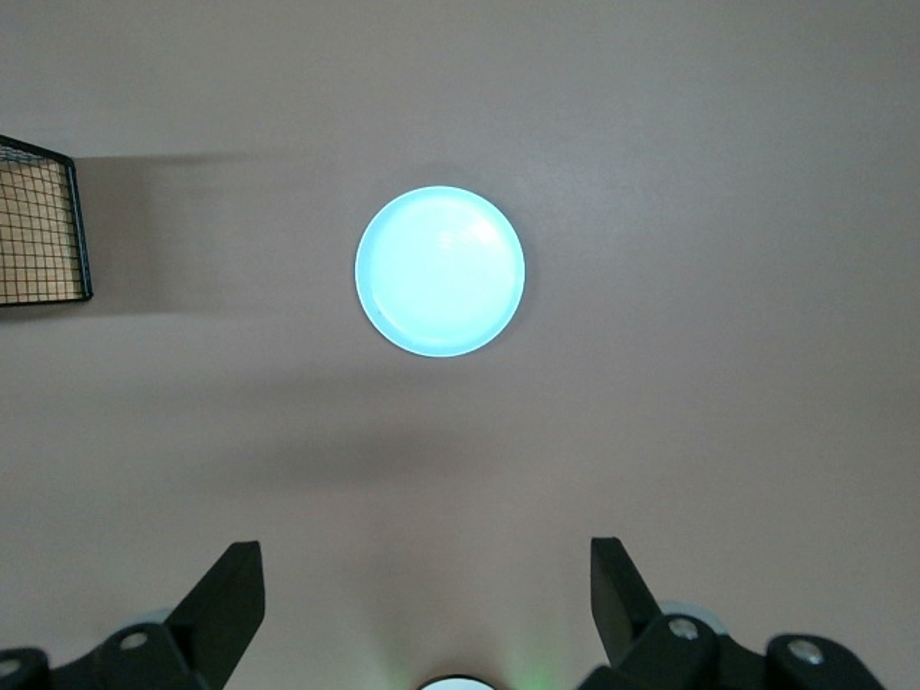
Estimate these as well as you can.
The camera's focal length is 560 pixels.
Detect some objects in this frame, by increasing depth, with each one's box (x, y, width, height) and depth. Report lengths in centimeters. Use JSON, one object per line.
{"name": "black wire mesh basket", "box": [0, 135, 92, 171], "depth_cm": 59.0}
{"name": "light blue round plate", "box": [355, 187, 170, 169], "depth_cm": 62.2}

